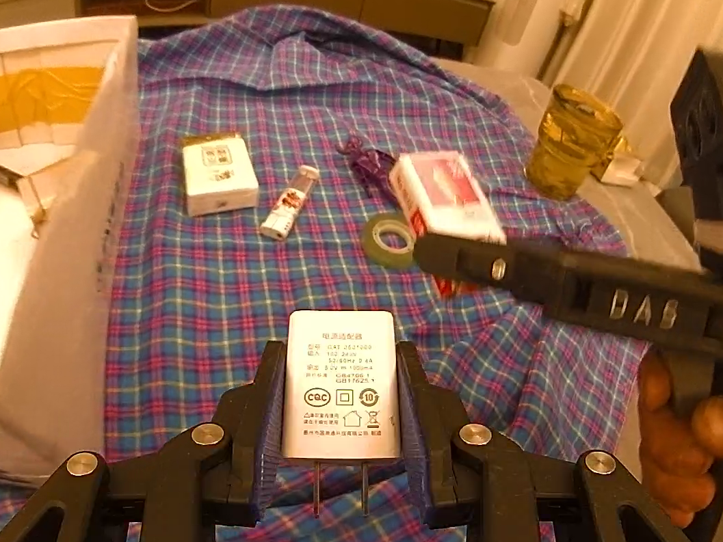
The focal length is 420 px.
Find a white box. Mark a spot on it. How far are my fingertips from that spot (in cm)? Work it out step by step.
Where the fingertips would meet: pixel (335, 355), depth ≈ 13.1 cm
White box: pixel (219, 173), depth ≈ 30.1 cm
Forward = object depth − fingertip depth = 30.1 − 13.1 = 17.0 cm
Right of the fingertips ≈ -8.6 cm
Down from the fingertips ≈ -8.8 cm
Straight-line distance = √(forward² + right² + down²) = √(17.0² + (-8.6)² + (-8.8)²) = 21.0 cm
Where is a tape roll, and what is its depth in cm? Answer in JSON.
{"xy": [390, 256], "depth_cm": 30.3}
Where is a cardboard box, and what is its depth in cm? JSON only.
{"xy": [439, 195], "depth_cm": 18.3}
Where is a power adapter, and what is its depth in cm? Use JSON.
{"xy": [340, 411], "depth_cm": 10.0}
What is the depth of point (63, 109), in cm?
30.1
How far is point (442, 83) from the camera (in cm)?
51.5
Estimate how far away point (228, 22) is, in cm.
47.3
